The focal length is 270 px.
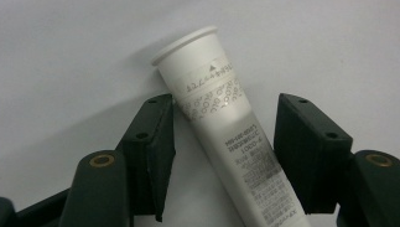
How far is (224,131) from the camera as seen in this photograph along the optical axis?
92mm

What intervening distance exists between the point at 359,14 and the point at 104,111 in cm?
13.5

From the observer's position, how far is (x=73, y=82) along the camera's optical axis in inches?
3.97

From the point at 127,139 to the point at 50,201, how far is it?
0.024 meters

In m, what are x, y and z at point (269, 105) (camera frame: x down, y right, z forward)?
(-0.003, 0.031, 0.121)

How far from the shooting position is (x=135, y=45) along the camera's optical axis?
108 mm

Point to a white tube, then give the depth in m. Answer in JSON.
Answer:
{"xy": [236, 142], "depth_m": 0.092}

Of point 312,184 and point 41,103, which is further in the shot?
point 41,103

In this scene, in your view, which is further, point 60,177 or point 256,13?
point 256,13

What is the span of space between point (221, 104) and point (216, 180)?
37 millimetres

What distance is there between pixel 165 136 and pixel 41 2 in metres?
0.070

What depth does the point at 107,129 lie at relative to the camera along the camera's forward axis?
102 mm

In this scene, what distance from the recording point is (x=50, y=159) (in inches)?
3.80

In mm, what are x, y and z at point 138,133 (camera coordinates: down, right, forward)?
(5, -16, 71)

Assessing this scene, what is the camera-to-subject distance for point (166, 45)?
0.111 m

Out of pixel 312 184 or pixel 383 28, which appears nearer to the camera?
pixel 312 184

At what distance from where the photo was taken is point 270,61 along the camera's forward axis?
12.3 cm

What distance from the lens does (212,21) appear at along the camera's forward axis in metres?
0.117
